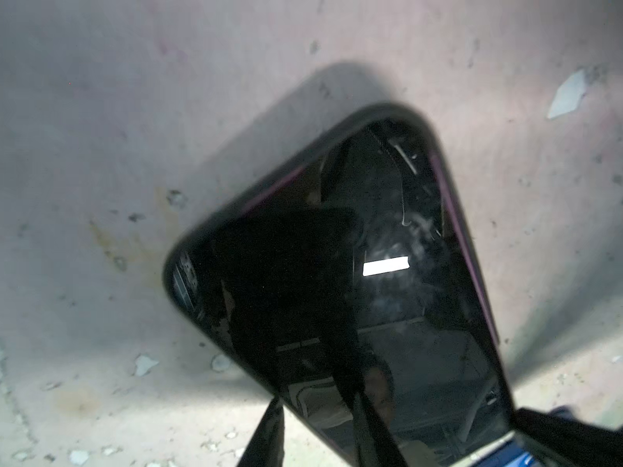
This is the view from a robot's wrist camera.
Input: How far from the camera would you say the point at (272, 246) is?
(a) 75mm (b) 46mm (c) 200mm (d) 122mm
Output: (a) 75mm
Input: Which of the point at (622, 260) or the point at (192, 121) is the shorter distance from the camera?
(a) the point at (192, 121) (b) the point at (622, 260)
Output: (a) the point at (192, 121)
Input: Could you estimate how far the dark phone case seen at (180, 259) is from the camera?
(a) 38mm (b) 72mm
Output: (b) 72mm
